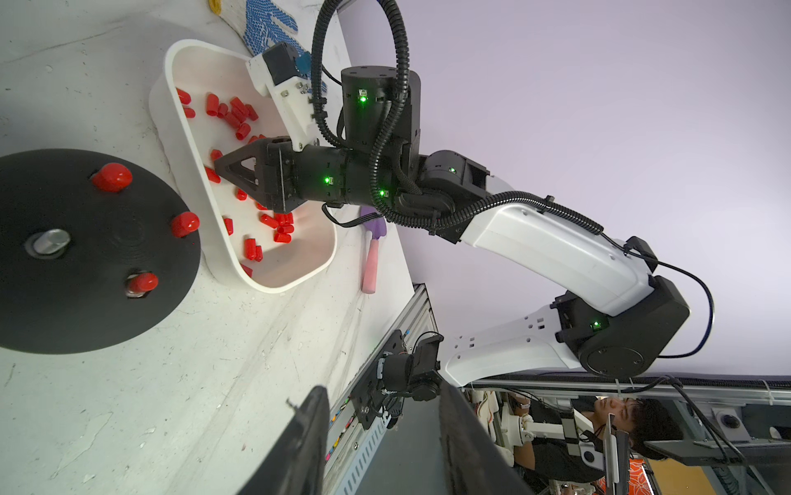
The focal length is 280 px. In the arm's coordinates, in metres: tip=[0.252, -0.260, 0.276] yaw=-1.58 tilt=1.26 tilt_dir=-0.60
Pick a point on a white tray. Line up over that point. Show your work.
White tray: at (201, 67)
Where the gripper would land: (98, 392)
Error right in the image ≈ -0.028 m (measured in the arm's xy plane; from this camera angle, the point appears right of the landing spot)
Error up in the image ≈ 0.294 m
Image right, in the arm's axes = (cos(yaw), sin(yaw)) = (cos(-1.58), sin(-1.58)) = (-0.009, -1.000)
Image up, in the arm's axes = (-sin(yaw), cos(yaw)) = (1.000, -0.009)
Move = error right * image right + error up * image up = -0.028 * (-0.009, -1.000) + 0.294 * (1.000, -0.009) = (0.294, 0.025) m
Goal = tip + move = (0.252, -0.260) + (0.294, 0.025) = (0.546, -0.235) m
Distance to move = sqrt(0.294^2 + 0.025^2) = 0.295 m
Lined up to begin with (within 0.02 m)? 0.295 >= 0.02, so no
